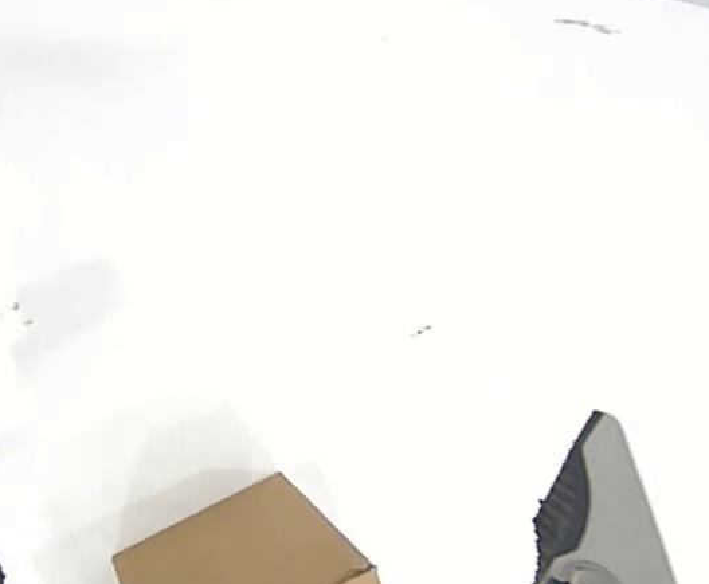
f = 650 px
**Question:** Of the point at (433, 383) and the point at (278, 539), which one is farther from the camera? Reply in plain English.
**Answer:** My answer is the point at (433, 383).

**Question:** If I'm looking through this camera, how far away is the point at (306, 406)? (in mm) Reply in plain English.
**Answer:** Somewhere near 272 mm.

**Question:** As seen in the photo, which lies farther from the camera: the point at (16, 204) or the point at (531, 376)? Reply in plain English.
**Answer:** the point at (531, 376)

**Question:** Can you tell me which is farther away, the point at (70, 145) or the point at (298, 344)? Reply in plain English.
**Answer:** It's the point at (298, 344).

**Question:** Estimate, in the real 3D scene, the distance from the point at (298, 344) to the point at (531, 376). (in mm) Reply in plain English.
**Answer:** It's about 127 mm.

